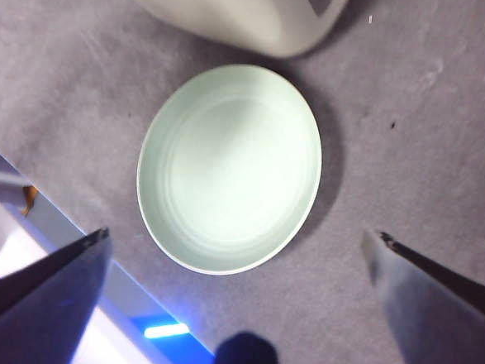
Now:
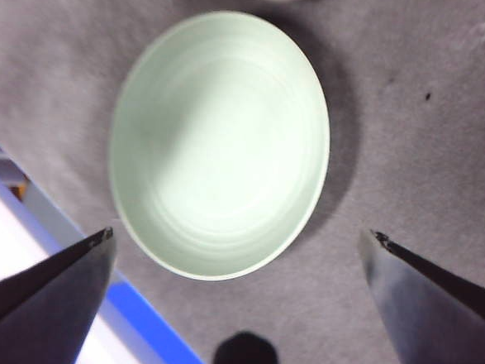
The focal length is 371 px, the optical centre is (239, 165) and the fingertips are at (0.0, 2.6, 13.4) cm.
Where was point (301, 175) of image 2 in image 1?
[299, 188]
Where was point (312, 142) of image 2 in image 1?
[308, 160]
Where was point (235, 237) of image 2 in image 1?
[245, 242]
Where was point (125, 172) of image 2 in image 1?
[150, 192]
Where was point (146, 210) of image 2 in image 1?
[168, 224]
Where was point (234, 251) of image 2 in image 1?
[243, 252]
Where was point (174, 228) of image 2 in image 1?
[192, 238]
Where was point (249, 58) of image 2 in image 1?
[257, 99]
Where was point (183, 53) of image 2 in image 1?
[203, 96]
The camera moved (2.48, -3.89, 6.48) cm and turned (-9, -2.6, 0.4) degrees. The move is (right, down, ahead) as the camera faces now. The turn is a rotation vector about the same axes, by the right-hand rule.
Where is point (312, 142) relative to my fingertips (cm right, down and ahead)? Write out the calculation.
Match in image 1: (308, 160)
Lens distortion: small
Without the rotation = (308, 160) rotated by (9, 2.6, -0.4) degrees = (327, 100)
Shift in y = 100 - 142 = -42 px
Pixels from centre = 100 - 165 = -65 px
Depth = (focal length · move down - pixels from centre · move ahead) / shift = (371 · (-3.89) - (-65) · 6.48) / (-42) = (-1443.19 - (-421.2)) / (-42) = -1021.99 / (-42) = 24.3 cm
Right of the camera = (x - centre x) · depth / focal length = (312 - 239) · 24.3 / 371 = 4.8 cm
Down from the camera = (y - centre y) · depth / focal length = (142 - 165) · 24.3 / 371 = -1.5 cm
From the fingertips = (right, down, depth) - fingertips = (4.8, -1.5, 24.3) - (0.0, 2.6, 13.4) = (4.8, -4.1, 10.9) cm
Between the fingers? no
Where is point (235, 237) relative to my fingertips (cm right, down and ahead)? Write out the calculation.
Match in image 1: (245, 242)
Lens distortion: small
Without the rotation = (245, 242) rotated by (9, 2.6, -0.4) degrees = (262, 183)
Shift in y = 183 - 237 = -54 px
Pixels from centre = 183 - 165 = 18 px
Depth = (focal length · move down - pixels from centre · move ahead) / shift = (371 · (-3.89) - 18 · 6.48) / (-54) = (-1443.19 - 116.64) / (-54) = -1559.83 / (-54) = 28.9 cm
Right of the camera = (x - centre x) · depth / focal length = (235 - 239) · 28.9 / 371 = -0.3 cm
Down from the camera = (y - centre y) · depth / focal length = (237 - 165) · 28.9 / 371 = 5.6 cm
From the fingertips = (right, down, depth) - fingertips = (-0.3, 5.6, 28.9) - (0.0, 2.6, 13.4) = (-0.3, 3.0, 15.5) cm
Between the fingers? no
